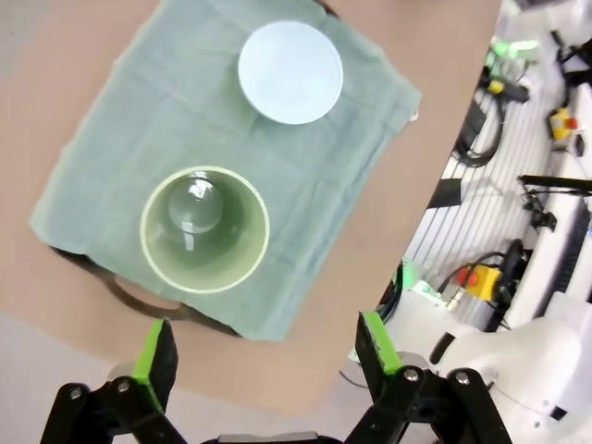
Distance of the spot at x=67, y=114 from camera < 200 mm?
No.
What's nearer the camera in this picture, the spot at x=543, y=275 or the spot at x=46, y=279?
spot at x=46, y=279
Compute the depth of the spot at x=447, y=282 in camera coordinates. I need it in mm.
662
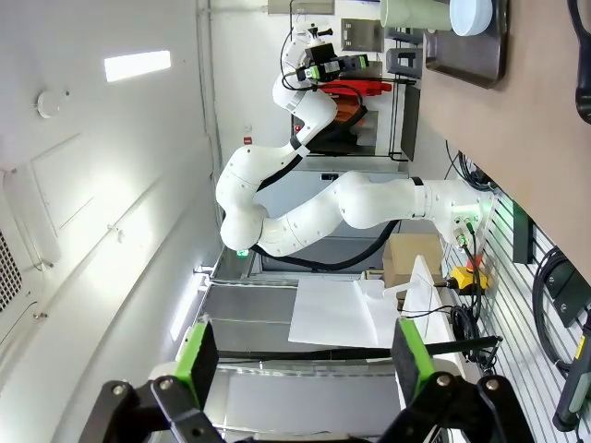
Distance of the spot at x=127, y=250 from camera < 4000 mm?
Yes.
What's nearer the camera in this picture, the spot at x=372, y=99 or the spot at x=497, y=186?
spot at x=497, y=186
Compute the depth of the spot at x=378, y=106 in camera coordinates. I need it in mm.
3964
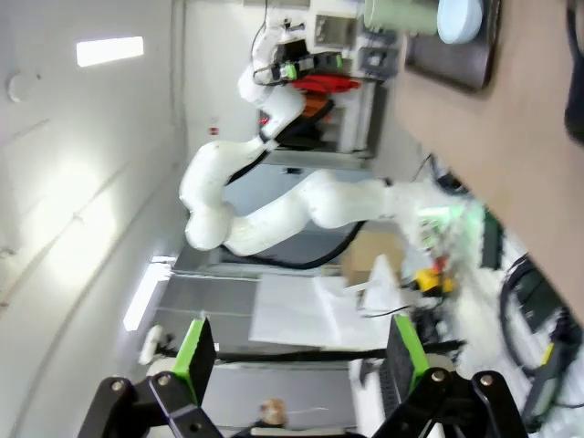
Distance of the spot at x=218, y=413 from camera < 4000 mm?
Yes.
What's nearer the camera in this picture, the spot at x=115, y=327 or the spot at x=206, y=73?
spot at x=115, y=327
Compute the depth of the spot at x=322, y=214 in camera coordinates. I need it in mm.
786
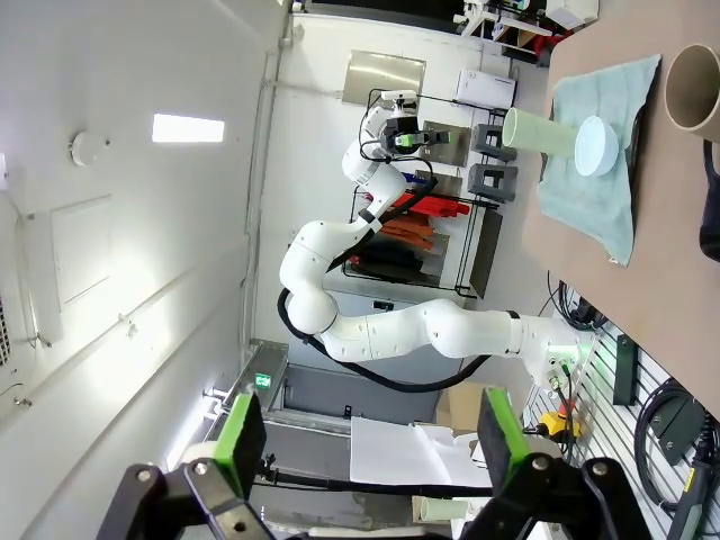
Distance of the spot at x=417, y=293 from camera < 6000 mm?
Yes.
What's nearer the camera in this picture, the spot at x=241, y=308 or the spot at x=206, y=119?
spot at x=206, y=119
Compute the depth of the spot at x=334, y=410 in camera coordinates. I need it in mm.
4615
